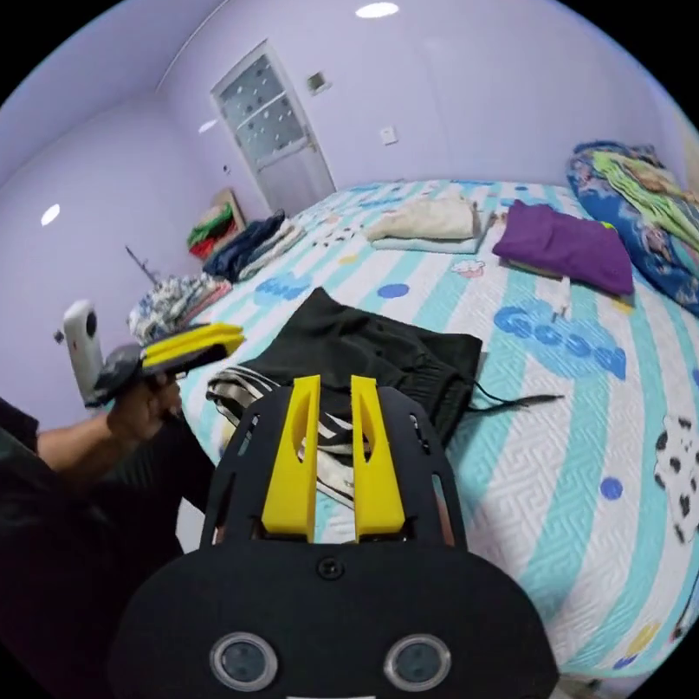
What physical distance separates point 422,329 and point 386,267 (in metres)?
0.249

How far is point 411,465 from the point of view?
0.072m

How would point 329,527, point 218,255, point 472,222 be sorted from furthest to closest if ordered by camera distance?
point 218,255 → point 472,222 → point 329,527

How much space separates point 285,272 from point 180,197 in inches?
89.25

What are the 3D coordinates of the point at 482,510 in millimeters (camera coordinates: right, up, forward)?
(119, -135, 166)

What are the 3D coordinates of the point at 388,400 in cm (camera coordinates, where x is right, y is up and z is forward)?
(1.7, -2.1, 10.0)

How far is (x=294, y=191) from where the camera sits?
5.445ft

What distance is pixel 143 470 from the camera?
0.276m

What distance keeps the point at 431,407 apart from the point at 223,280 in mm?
780

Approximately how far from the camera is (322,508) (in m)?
0.221

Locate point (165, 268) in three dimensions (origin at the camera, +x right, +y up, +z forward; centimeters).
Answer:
(-173.0, 83.5, 187.5)

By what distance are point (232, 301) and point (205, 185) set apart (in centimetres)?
235.4

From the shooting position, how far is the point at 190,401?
40.6cm

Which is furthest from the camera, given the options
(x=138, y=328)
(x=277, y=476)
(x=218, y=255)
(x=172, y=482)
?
(x=218, y=255)

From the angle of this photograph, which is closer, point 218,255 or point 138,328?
point 138,328

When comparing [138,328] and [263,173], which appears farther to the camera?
[263,173]

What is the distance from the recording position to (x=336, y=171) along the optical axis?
4.487 ft

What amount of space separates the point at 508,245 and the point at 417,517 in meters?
0.493

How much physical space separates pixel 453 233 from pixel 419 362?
1.290ft

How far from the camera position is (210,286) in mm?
679

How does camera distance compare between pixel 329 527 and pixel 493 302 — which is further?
pixel 493 302

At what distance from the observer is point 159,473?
29.8 cm

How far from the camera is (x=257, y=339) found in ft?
1.532
